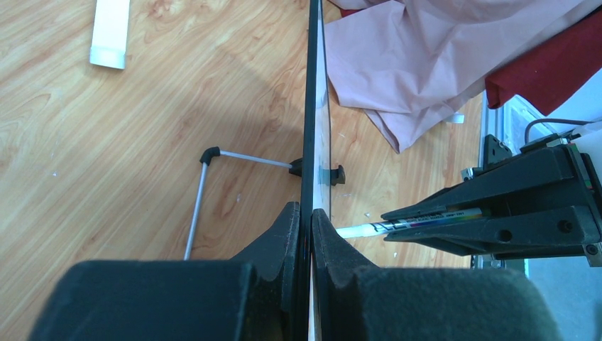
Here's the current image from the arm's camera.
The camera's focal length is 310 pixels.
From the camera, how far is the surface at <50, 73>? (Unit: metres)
0.291 metres
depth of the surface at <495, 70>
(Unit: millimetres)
419 millimetres
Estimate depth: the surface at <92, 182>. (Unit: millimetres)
275 millimetres
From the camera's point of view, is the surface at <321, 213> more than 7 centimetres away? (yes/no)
yes
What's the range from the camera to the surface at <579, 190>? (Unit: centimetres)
18.0 centimetres
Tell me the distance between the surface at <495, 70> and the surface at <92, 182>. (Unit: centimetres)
50.0 centimetres
